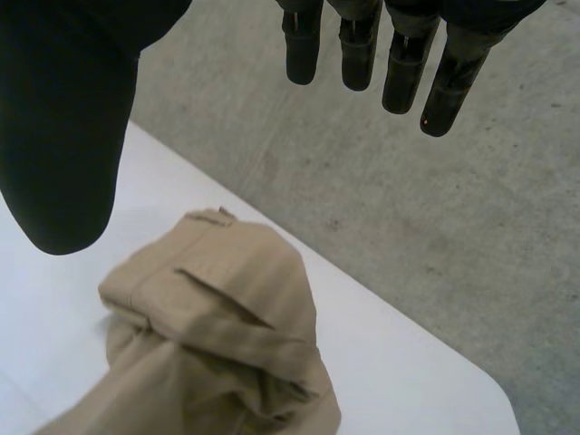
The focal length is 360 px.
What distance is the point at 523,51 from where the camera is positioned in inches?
21.72

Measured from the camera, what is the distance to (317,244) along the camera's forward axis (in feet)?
2.457

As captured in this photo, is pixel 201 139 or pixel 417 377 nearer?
pixel 417 377

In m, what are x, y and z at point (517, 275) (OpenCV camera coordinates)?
(0.406, 0.106, 0.622)

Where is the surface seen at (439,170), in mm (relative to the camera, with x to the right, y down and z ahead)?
(272, -78, 633)

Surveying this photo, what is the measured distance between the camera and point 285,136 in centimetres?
72.6

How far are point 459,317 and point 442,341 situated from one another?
6.0 centimetres

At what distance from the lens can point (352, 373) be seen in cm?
48.1

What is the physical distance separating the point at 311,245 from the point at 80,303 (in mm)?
472

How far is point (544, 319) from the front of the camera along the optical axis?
0.621 metres

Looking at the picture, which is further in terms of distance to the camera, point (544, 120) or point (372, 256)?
point (372, 256)

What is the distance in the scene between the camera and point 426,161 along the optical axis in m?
0.638

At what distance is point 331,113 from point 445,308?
1.420 ft

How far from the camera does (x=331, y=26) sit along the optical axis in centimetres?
64.8

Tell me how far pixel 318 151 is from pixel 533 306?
1.566 feet

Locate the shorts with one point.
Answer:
(217, 308)

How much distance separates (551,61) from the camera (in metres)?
0.542
